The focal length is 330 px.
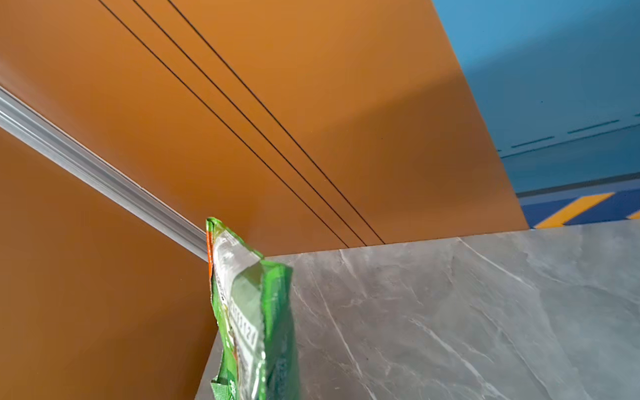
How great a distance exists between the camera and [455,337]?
0.476m

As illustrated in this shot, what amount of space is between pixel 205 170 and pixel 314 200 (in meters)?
0.194

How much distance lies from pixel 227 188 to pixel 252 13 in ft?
1.026

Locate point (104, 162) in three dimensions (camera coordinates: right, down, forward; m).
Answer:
(-0.432, -0.072, 0.608)

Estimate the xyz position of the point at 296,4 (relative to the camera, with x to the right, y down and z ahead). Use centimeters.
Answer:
(-2.5, -16.4, 32.2)

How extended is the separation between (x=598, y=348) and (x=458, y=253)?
180 millimetres

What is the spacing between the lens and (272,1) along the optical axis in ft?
1.059

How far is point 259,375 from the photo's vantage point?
0.279 ft

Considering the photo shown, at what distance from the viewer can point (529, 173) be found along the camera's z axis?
43.4cm

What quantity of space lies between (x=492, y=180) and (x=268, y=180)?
0.302 metres

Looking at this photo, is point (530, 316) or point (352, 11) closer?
point (352, 11)

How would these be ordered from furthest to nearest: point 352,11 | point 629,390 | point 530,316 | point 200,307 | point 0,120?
point 200,307 > point 0,120 > point 530,316 > point 629,390 > point 352,11

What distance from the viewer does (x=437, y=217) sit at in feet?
1.749

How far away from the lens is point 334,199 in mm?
552

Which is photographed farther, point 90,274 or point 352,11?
point 90,274

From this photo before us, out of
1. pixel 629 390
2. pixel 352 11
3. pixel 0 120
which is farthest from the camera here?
pixel 0 120

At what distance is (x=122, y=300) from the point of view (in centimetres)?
61.8

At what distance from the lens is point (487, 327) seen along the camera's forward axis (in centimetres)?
46.4

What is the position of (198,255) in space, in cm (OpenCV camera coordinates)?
(-30.3, 12.7, 78.1)

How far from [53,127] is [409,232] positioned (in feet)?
2.153

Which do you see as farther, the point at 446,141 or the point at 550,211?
the point at 550,211

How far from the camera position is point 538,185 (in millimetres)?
445

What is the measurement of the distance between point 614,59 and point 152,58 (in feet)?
1.462
